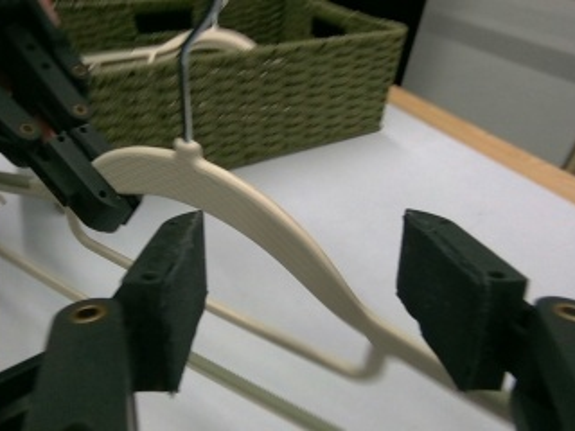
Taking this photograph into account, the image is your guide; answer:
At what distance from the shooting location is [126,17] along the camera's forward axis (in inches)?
19.68

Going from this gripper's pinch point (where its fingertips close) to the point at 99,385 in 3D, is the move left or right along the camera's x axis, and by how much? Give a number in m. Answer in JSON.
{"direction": "left", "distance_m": 0.029}

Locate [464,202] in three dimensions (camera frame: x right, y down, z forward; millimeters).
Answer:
(172, -13, 387)

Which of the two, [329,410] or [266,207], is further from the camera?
[329,410]

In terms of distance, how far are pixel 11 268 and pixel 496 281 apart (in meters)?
0.331

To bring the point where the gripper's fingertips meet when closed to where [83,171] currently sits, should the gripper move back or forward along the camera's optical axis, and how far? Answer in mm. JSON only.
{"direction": "forward", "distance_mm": 40}

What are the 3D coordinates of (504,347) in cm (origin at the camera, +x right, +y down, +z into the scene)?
(4.3, 2.6, 7.9)

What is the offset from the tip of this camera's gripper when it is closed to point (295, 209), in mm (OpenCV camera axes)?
(3, -14, 252)

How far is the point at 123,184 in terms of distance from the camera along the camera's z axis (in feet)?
0.509

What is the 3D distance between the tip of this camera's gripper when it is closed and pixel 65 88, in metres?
0.137

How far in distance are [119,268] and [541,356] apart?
0.287 metres

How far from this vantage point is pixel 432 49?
5.042ft

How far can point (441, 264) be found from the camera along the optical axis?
88 millimetres

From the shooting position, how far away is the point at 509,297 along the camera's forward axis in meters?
0.075

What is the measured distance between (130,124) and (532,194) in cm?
39.2

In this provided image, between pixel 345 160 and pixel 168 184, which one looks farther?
pixel 345 160

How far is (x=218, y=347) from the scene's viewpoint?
0.817 feet

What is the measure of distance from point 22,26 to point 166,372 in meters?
0.180

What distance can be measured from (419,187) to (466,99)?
1.301 m

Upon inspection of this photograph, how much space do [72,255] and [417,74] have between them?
1.615 metres

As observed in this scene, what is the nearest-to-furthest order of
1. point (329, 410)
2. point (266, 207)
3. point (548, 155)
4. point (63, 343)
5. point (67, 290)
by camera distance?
point (63, 343), point (266, 207), point (329, 410), point (67, 290), point (548, 155)

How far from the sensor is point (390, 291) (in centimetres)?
29.4

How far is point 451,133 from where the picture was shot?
20.86 inches

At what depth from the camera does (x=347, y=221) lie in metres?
0.355

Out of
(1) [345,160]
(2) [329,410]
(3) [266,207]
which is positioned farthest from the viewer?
(1) [345,160]

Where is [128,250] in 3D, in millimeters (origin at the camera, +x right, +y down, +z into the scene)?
(-129, 28, 311)

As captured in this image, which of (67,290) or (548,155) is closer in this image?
(67,290)
